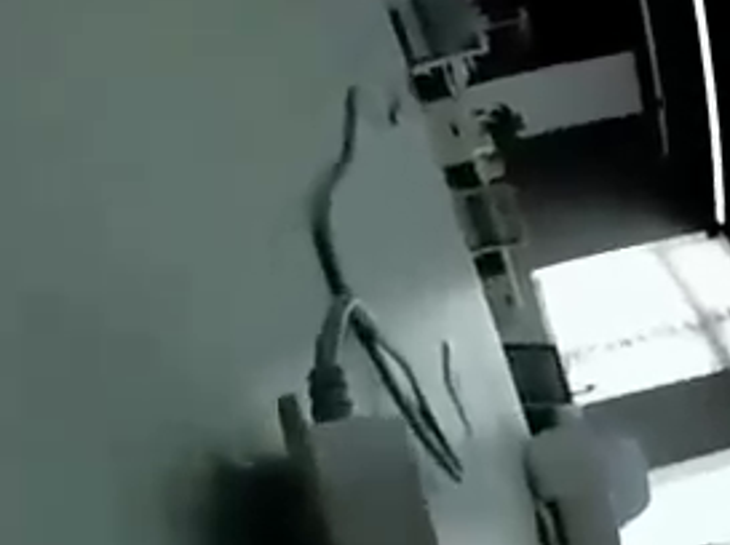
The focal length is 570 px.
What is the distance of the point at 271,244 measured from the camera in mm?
221

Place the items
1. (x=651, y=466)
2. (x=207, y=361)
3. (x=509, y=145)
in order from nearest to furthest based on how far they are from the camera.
(x=207, y=361) < (x=651, y=466) < (x=509, y=145)

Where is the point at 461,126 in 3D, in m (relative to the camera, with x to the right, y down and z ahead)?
(0.501, -0.833, 3.068)

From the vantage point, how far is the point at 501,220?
3.272 meters

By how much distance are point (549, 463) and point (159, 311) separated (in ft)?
3.410

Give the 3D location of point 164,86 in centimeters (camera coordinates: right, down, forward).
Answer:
(-6.7, -6.3, 16.9)

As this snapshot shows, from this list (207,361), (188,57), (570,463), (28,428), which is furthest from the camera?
(570,463)

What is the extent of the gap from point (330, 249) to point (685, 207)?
546.5 centimetres

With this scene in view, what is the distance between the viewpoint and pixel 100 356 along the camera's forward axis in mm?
113

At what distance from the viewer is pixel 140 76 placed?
0.158 metres

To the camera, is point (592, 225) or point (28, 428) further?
point (592, 225)

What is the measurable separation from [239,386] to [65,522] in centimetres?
8.1

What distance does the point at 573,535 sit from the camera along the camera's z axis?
97.4 cm

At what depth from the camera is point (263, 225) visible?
0.219m

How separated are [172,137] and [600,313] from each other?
4348 millimetres

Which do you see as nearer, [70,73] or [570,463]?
[70,73]

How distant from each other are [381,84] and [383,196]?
0.205 m

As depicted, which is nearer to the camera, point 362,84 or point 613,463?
point 362,84

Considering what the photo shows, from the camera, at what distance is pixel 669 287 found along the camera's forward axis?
400.9 centimetres

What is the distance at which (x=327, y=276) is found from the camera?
0.903 ft

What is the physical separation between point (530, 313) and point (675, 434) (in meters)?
1.688

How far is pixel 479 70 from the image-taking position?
5.313 metres

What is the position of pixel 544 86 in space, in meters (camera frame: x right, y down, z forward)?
(1.638, -1.909, 5.167)
